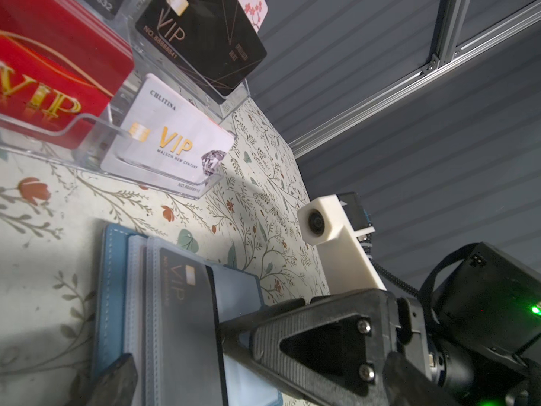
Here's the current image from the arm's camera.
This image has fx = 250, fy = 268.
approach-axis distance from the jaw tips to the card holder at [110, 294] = 28 millimetres
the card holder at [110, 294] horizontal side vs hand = left
